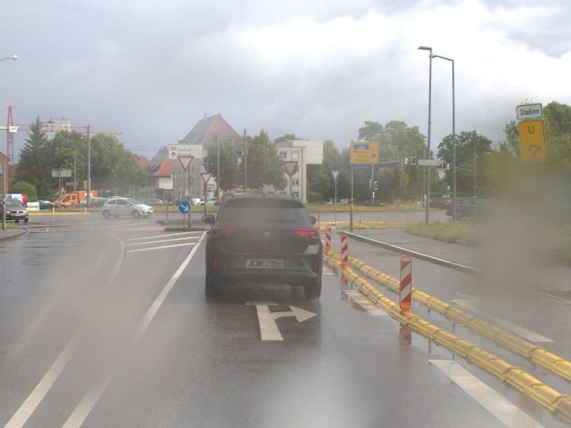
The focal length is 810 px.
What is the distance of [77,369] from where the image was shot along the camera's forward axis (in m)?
7.09

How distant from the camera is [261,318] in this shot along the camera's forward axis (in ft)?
36.5

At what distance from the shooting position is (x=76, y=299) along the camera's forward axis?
1211 centimetres

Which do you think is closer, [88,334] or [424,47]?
[88,334]

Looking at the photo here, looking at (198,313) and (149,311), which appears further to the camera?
(198,313)

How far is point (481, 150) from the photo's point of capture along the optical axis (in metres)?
19.2

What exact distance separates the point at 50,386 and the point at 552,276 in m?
11.9

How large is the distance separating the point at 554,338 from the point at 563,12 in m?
11.4

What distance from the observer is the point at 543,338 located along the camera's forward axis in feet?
29.9

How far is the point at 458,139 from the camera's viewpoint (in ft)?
62.7

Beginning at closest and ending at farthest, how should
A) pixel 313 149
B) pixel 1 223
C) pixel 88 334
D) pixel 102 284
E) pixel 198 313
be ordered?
pixel 88 334 < pixel 198 313 < pixel 102 284 < pixel 313 149 < pixel 1 223

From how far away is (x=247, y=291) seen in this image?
11.6m

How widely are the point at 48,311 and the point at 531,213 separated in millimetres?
34155

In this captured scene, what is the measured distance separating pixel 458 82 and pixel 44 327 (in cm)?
1247

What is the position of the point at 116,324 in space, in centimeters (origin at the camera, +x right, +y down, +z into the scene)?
(-204, 127, 974)

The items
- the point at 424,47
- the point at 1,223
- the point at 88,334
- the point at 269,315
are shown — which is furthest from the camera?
the point at 1,223

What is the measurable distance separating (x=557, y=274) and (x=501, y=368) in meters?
9.46

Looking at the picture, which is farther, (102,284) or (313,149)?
(313,149)

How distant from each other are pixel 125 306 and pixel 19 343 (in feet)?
8.65

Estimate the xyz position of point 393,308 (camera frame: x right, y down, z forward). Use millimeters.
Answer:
(1448, 1216, 10968)

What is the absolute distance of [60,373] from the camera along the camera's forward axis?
704 centimetres

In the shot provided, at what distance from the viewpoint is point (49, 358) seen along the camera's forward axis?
25.7ft

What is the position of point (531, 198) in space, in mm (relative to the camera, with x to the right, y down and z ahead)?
(12345, -730, 41148)
